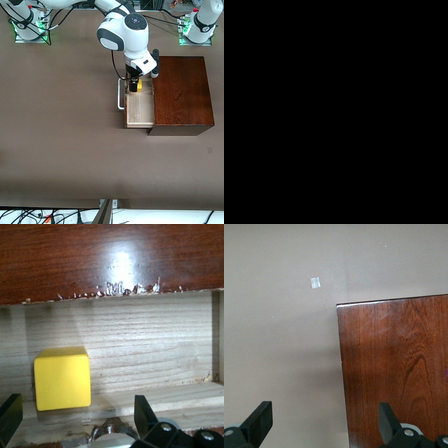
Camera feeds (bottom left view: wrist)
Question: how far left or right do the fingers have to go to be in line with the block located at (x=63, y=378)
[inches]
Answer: 0.6 left

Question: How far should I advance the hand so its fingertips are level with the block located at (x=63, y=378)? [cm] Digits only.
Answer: 0.8

